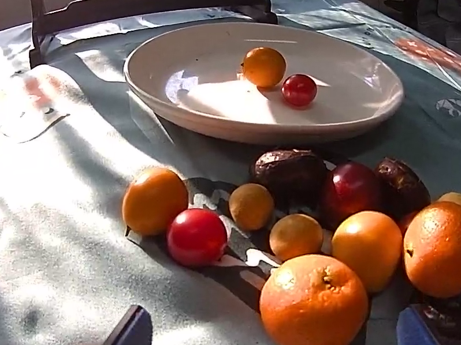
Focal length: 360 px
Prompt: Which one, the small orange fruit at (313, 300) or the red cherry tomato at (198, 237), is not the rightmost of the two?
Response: the red cherry tomato

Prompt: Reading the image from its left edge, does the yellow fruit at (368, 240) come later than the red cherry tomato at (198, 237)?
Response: yes

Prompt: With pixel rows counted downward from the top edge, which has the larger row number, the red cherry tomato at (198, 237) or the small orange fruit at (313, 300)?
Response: the small orange fruit

